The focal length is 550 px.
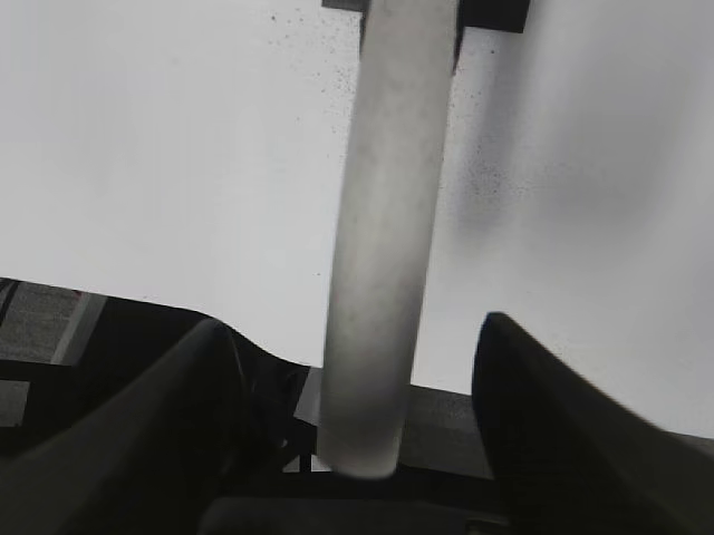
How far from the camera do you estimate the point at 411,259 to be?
0.333 ft

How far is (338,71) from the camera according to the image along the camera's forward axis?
0.23 meters

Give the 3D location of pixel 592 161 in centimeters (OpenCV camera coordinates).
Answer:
(9.8, -3.6, 23.2)

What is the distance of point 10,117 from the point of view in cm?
25.6

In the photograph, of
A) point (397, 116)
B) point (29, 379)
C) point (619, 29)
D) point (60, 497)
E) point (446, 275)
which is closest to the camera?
point (60, 497)

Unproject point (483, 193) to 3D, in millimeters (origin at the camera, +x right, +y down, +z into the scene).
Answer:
(56, -24, 245)

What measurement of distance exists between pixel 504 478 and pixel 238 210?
0.19 meters

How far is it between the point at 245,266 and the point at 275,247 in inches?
0.79

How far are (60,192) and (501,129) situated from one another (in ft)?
0.70

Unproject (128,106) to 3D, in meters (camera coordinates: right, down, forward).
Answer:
(-0.103, -0.063, 0.247)

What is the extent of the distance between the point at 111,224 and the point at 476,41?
0.19 metres

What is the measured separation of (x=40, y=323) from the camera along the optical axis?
3.496 feet

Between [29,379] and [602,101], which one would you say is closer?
[602,101]

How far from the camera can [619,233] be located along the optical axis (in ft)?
0.81

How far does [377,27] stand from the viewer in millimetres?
93

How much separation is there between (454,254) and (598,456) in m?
0.19

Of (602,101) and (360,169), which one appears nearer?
(360,169)

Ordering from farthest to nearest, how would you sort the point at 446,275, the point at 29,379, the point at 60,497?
the point at 29,379, the point at 446,275, the point at 60,497

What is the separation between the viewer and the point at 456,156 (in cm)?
23.8

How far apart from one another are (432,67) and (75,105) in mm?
214

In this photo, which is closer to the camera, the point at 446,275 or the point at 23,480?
the point at 23,480

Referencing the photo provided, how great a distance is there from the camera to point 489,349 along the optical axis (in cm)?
11.3

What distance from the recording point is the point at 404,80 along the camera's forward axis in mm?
92
